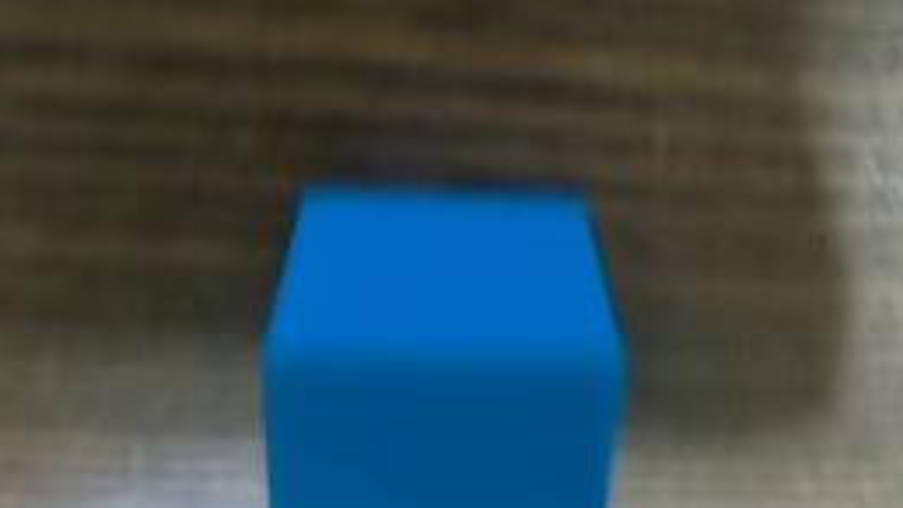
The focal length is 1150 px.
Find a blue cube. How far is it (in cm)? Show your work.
Location: (442, 390)
Opposite edges: (263, 395), (620, 406)
Span in the image = sqrt((620 - 263)^2 + (406 - 395)^2) = 357 px
True span ≈ 2.6 cm
Distance from the camera = focal length * true span / span in the image = 1150 * 2.6 / 357 = 8.4 cm
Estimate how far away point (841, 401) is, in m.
0.113
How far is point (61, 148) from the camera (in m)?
0.102
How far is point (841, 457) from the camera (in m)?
0.115
